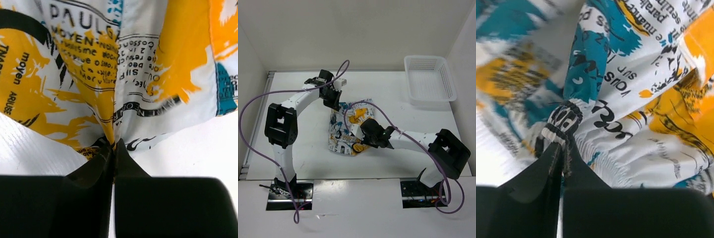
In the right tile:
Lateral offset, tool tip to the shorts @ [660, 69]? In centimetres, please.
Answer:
Best guess: 7.0 cm to the right.
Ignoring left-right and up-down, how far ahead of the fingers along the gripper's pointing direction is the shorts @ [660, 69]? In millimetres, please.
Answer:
Approx. 65 mm.
